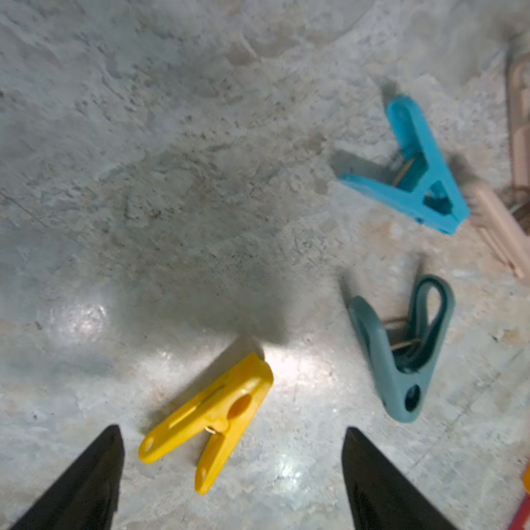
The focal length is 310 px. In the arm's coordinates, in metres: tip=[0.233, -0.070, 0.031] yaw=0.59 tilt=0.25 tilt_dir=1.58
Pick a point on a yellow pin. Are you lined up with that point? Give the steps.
Yellow pin: pixel (221, 411)
Where the gripper would land: (227, 403)
Gap right in the picture ≈ -0.003 m
Gap up in the picture ≈ -0.003 m
Picture right, in the arm's axes = (cos(yaw), sin(yaw)) = (cos(0.59), sin(0.59)) = (0.831, 0.556)
Picture up, in the arm's axes = (-sin(yaw), cos(yaw)) = (-0.556, 0.831)
Move = gap right · picture right + gap up · picture up = -0.003 · (0.831, 0.556) + (-0.003) · (-0.556, 0.831) = (-0.001, -0.004) m
Goal = tip + move = (0.233, -0.070) + (-0.001, -0.004) = (0.232, -0.074) m
Length of the move = √((-0.001)² + (-0.004)²) = 0.004 m
Lined up (within 0.02 m)? 0.004 < 0.02, so yes
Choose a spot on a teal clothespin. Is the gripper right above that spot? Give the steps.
Teal clothespin: pixel (403, 363)
Where the gripper would land: (227, 403)
Gap right in the picture ≈ 0.069 m
Gap up in the picture ≈ 0.007 m
Picture right, in the arm's axes = (cos(yaw), sin(yaw)) = (cos(0.59), sin(0.59)) = (0.831, 0.556)
Picture up, in the arm's axes = (-sin(yaw), cos(yaw)) = (-0.556, 0.831)
Move = gap right · picture right + gap up · picture up = 0.069 · (0.831, 0.556) + 0.007 · (-0.556, 0.831) = (0.053, 0.044) m
Goal = tip + move = (0.233, -0.070) + (0.053, 0.044) = (0.286, -0.026) m
Length of the move = √(0.053² + 0.044²) = 0.069 m
Lined up (within 0.02 m)? 0.069 ≥ 0.02, so no
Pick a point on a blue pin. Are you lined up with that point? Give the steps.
Blue pin: pixel (425, 196)
Where the gripper would land: (227, 403)
Gap right in the picture ≈ 0.073 m
Gap up in the picture ≈ 0.066 m
Picture right, in the arm's axes = (cos(yaw), sin(yaw)) = (cos(0.59), sin(0.59)) = (0.831, 0.556)
Picture up, in the arm's axes = (-sin(yaw), cos(yaw)) = (-0.556, 0.831)
Move = gap right · picture right + gap up · picture up = 0.073 · (0.831, 0.556) + 0.066 · (-0.556, 0.831) = (0.024, 0.095) m
Goal = tip + move = (0.233, -0.070) + (0.024, 0.095) = (0.257, 0.025) m
Length of the move = √(0.024² + 0.095²) = 0.098 m
Lined up (within 0.02 m)? 0.098 ≥ 0.02, so no
